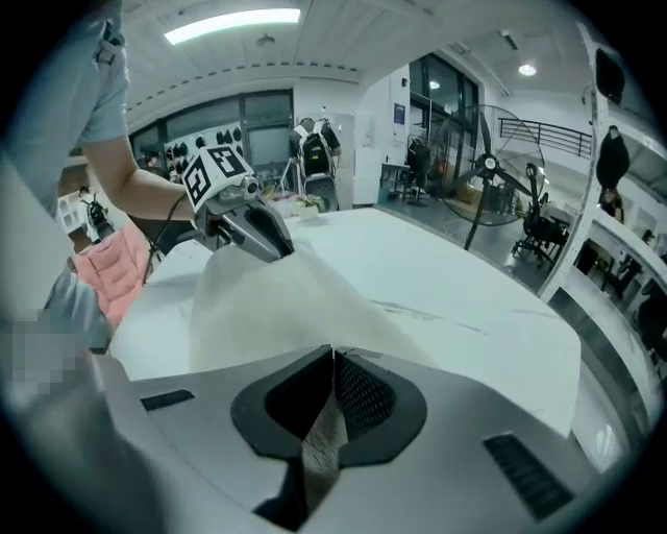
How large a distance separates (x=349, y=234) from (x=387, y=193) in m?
3.035

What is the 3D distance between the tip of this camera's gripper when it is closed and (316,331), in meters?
0.050

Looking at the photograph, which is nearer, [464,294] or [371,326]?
[371,326]

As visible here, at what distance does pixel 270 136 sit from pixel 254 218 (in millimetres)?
3357

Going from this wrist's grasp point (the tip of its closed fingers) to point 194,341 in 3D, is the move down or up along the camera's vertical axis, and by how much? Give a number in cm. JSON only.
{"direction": "down", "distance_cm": 2.7}

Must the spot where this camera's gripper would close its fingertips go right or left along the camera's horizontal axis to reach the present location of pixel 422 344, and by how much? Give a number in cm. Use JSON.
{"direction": "right", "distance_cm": 9.5}

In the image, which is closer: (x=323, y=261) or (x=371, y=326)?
(x=371, y=326)

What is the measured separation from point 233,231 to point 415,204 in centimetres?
352.9

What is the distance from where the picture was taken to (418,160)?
2806 mm

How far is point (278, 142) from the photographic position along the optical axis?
2399 millimetres

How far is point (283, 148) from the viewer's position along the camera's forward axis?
2.480 meters

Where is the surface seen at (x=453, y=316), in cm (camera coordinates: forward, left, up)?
(16.3, -14.7, -5.7)

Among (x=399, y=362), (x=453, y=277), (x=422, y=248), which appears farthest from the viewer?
(x=422, y=248)

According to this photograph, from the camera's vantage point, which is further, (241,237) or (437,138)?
(437,138)

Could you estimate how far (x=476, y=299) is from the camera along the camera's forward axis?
18.1 cm

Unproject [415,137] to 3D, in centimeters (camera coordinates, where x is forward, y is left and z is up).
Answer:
(276.2, -187.2, 308.6)

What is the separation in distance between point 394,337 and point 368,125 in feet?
11.125

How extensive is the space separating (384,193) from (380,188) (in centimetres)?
11.9

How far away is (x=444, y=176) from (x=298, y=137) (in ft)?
14.534

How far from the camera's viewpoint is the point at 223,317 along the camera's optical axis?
0.162 metres

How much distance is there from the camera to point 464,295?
0.623ft

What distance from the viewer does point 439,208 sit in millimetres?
2805

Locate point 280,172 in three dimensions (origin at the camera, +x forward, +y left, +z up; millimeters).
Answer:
(2691, 1040, 1902)

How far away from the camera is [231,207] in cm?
19.2

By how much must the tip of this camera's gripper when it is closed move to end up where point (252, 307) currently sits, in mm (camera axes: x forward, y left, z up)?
(68, 91, 9)

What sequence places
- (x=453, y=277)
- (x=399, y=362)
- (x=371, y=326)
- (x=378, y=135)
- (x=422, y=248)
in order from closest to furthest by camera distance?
(x=399, y=362), (x=371, y=326), (x=453, y=277), (x=422, y=248), (x=378, y=135)

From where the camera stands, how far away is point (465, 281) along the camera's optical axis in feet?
0.709
